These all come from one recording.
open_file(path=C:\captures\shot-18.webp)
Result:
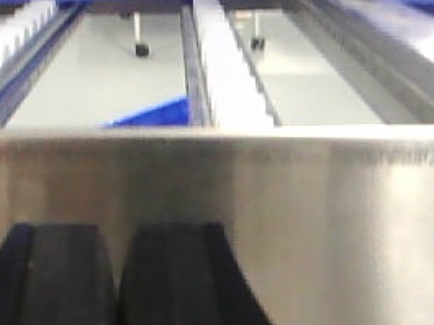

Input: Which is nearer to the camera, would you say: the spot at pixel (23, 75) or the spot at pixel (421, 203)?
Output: the spot at pixel (421, 203)
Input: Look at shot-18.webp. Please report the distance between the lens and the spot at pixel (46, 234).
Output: 0.107 m
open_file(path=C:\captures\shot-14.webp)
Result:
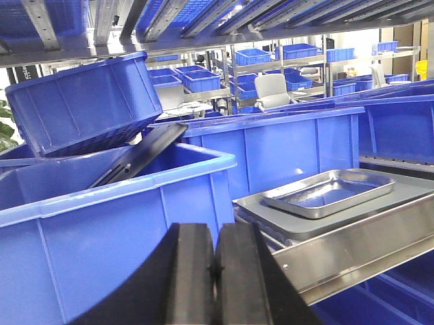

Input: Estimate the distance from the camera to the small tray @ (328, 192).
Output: 0.734 m
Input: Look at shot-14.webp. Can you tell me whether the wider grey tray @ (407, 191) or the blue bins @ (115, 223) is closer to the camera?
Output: the blue bins
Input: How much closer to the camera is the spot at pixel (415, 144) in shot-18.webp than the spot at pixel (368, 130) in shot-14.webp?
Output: 0.824 m
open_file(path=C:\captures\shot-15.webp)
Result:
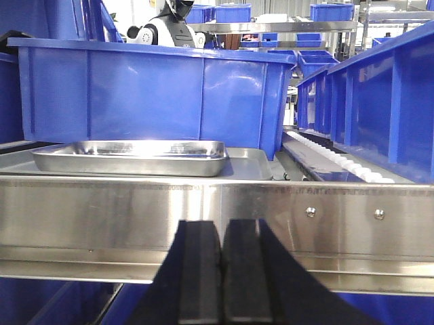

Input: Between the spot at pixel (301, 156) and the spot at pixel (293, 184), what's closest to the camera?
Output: the spot at pixel (293, 184)
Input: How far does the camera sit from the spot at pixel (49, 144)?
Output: 0.588 m
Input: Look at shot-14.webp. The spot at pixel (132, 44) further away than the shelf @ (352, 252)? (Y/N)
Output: Y
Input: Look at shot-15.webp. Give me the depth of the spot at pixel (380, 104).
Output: 0.496 m
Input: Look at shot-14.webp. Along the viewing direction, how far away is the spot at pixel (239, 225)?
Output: 0.112 m
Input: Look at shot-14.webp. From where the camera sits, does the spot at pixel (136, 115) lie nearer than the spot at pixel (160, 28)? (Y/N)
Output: Y
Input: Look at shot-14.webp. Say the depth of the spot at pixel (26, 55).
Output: 1.064 m
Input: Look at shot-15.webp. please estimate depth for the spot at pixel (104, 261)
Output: 0.290 m
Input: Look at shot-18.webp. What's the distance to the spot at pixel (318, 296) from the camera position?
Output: 0.247 m
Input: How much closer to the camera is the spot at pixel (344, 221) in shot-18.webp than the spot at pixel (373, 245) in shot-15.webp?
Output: 0.050 m
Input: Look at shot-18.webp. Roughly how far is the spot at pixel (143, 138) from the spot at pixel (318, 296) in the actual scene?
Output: 0.068 m
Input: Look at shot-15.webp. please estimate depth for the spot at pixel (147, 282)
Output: 0.326 m
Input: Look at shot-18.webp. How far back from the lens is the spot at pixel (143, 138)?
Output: 0.228 m
